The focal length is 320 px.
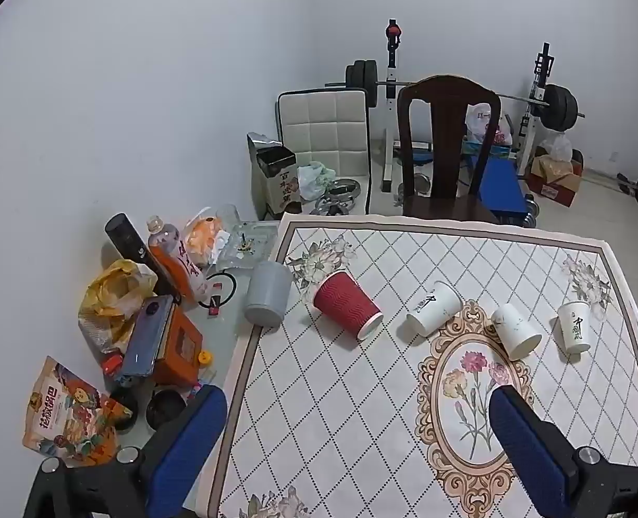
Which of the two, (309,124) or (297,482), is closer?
(297,482)

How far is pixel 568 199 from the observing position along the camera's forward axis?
1791mm

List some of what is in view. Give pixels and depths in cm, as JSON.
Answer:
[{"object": "grey cup", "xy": [267, 293], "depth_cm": 59.9}, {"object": "red ribbed cup", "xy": [346, 305], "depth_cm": 55.5}]

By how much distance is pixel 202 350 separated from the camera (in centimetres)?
60.5

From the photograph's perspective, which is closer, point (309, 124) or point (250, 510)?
point (250, 510)

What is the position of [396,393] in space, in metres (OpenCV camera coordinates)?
(0.130, 0.227, 0.497)

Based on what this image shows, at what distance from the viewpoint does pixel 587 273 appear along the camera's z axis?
59.3cm

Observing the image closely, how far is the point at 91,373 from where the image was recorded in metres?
0.50

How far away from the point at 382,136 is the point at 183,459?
8.513ft

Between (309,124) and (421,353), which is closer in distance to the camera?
(421,353)

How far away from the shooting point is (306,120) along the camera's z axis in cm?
139.8

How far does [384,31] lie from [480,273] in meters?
2.00

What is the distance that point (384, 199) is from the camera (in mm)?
2030

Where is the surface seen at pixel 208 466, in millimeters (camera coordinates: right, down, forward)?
(-205, 350, 447)

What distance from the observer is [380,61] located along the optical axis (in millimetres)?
1971

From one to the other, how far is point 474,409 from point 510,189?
162.1 centimetres

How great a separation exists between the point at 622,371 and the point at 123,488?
2.582ft

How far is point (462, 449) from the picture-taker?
407 mm
